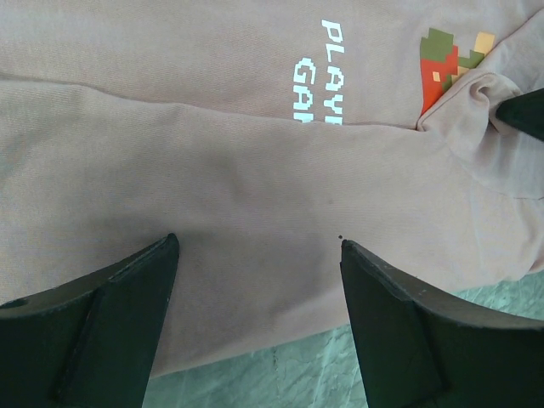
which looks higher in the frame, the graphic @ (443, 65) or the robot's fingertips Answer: the graphic @ (443, 65)
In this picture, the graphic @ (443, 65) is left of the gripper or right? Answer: right
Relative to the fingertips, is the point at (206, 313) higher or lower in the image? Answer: lower
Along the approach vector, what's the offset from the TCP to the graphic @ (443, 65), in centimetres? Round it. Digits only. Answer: 15
